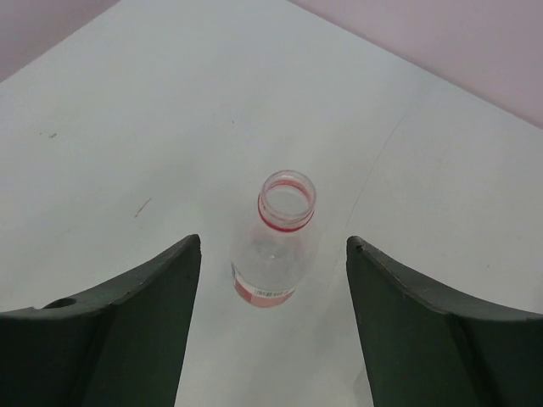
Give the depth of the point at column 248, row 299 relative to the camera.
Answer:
297 millimeters or so.
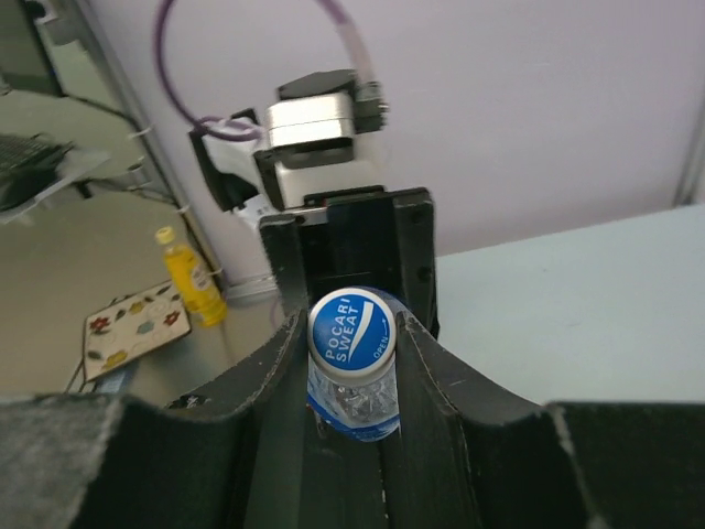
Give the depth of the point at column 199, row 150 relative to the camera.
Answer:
544 millimeters or so.
